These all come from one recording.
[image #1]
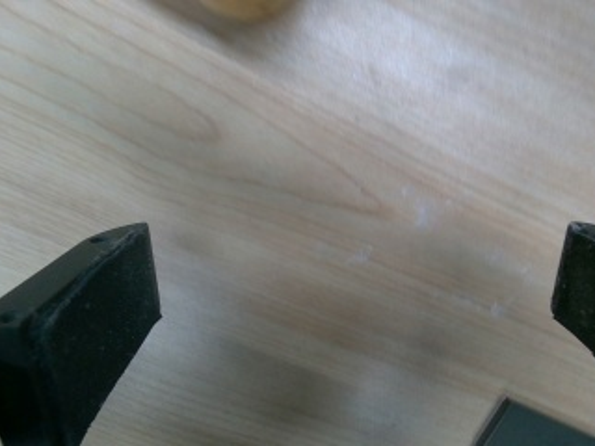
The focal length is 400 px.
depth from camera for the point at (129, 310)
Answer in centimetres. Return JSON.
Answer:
{"result_cm": 7}
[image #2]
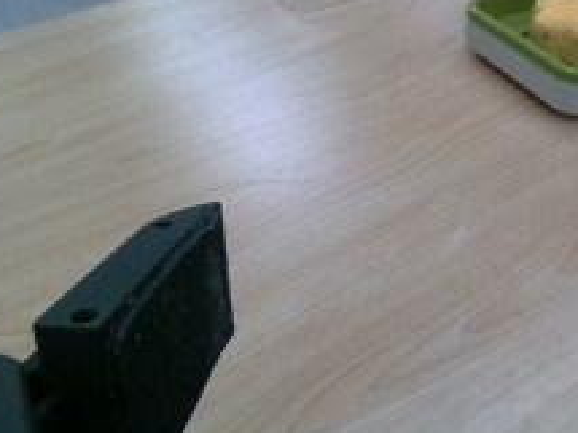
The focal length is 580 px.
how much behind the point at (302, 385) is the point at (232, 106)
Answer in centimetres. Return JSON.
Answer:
{"result_cm": 17}
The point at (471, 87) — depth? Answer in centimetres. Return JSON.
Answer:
{"result_cm": 39}
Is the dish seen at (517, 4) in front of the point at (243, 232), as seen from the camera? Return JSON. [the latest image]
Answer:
{"result": false}
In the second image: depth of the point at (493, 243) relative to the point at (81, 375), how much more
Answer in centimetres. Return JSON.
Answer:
{"result_cm": 22}
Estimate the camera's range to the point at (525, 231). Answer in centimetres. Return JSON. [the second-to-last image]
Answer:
{"result_cm": 11}
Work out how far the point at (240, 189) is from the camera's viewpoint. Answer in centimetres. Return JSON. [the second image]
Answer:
{"result_cm": 36}
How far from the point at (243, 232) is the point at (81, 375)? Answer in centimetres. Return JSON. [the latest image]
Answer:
{"result_cm": 26}
